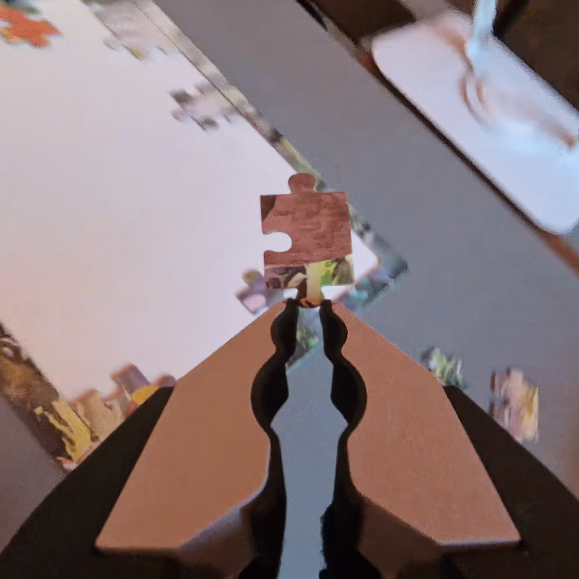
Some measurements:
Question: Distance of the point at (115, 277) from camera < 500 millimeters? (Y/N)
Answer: Y.

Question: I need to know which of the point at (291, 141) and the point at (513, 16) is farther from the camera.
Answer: point at (513, 16)

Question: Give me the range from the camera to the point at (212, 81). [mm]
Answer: 317

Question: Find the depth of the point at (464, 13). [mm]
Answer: 2100

